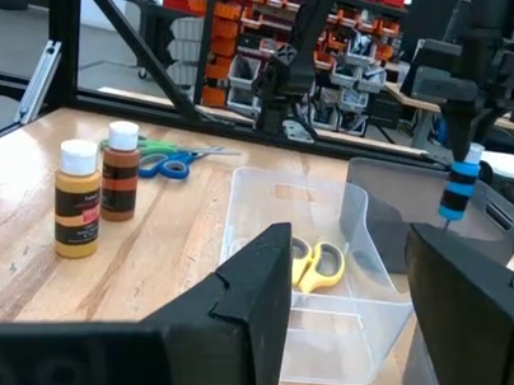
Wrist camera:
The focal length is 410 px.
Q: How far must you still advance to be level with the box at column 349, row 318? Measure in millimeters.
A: Approximately 115mm
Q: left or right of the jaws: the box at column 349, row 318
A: Right
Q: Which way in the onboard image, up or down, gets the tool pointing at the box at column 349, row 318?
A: Down
